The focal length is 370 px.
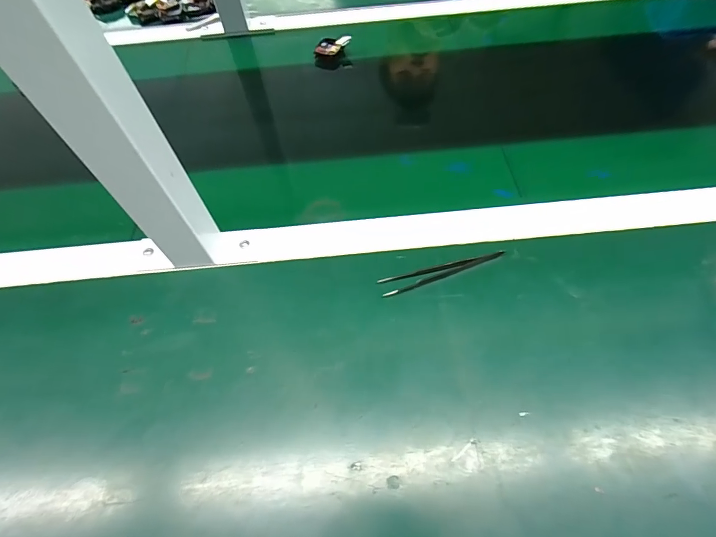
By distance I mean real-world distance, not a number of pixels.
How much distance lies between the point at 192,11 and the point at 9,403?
61.9cm

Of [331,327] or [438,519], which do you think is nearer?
[438,519]

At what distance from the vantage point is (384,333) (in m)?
0.32

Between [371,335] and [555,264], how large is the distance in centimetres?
17.9

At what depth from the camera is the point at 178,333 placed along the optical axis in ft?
1.07

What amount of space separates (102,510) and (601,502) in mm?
338

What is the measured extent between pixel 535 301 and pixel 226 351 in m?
0.27

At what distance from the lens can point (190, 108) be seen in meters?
0.61

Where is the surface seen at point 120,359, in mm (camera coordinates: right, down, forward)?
(-201, 76, 316)

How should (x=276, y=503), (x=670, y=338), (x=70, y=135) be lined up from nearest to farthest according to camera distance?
(x=70, y=135), (x=276, y=503), (x=670, y=338)

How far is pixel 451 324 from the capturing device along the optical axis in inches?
12.54

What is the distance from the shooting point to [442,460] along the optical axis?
26.5 centimetres

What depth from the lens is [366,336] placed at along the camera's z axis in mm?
316

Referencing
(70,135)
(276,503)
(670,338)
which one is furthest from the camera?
(670,338)

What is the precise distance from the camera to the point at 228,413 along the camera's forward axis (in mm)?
293

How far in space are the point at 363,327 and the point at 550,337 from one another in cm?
15.2

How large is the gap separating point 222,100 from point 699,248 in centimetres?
68.3

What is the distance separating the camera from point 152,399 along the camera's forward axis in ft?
0.98

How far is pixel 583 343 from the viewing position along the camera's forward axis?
0.30 m

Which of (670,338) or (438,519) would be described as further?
(670,338)

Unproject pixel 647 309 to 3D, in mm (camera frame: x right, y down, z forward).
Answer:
(244, 35, 316)

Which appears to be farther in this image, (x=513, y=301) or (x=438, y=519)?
(x=513, y=301)

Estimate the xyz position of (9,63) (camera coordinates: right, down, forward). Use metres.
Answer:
(-0.181, -0.106, 0.194)
